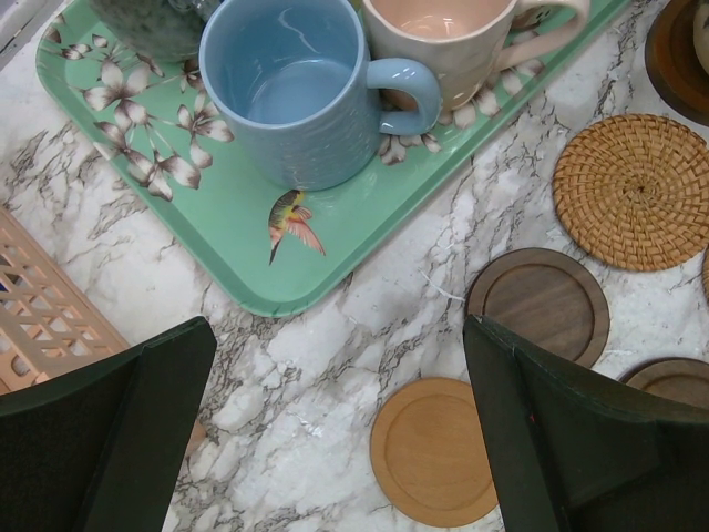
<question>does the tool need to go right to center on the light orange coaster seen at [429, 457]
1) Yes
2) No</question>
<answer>1</answer>
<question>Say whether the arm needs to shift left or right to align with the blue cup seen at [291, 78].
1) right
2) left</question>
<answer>2</answer>
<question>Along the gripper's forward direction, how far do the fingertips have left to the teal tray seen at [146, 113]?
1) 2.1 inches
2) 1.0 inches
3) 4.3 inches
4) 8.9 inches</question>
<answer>4</answer>
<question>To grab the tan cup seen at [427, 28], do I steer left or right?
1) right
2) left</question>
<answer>1</answer>
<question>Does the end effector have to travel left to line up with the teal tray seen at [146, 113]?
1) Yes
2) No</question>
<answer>1</answer>
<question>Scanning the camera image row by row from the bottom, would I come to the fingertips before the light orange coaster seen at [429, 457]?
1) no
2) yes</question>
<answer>1</answer>
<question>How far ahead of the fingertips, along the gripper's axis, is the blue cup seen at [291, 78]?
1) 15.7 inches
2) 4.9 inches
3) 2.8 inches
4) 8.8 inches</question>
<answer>4</answer>
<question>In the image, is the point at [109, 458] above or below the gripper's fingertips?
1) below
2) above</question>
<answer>1</answer>
